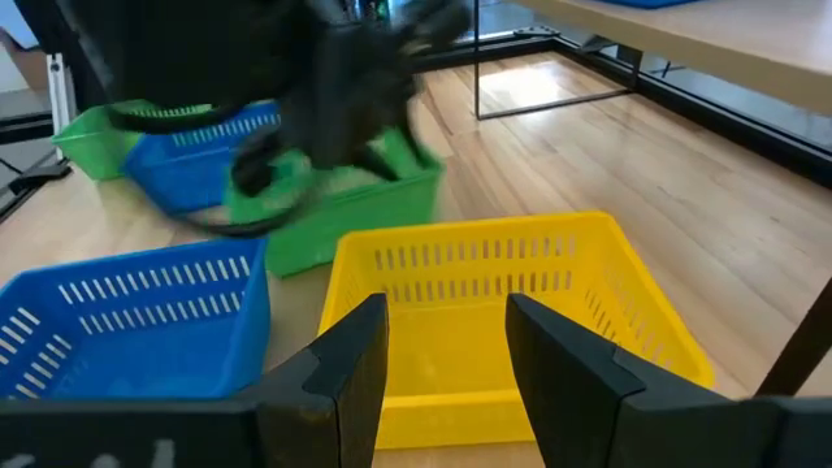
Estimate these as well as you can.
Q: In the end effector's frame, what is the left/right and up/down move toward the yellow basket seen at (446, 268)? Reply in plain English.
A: Aligning the claw with the yellow basket seen at (446, 268) in the gripper's frame takes 8 millimetres to the right and 51 millimetres down.
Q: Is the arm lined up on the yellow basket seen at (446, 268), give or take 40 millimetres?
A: no
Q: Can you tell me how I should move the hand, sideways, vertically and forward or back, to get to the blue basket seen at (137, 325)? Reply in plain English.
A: The fingertips will meet the blue basket seen at (137, 325) after a gripper-frame move of 191 millimetres to the left, 93 millimetres down and 138 millimetres forward.
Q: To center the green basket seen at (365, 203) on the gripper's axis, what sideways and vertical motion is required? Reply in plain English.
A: The sideways and vertical offset from the gripper's axis to the green basket seen at (365, 203) is 44 millimetres to the left and 22 millimetres down.
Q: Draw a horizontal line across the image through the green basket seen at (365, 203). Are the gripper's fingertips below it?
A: Yes.
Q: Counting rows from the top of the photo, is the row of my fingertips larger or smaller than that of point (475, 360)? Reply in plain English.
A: The row number is smaller for the fingertips.
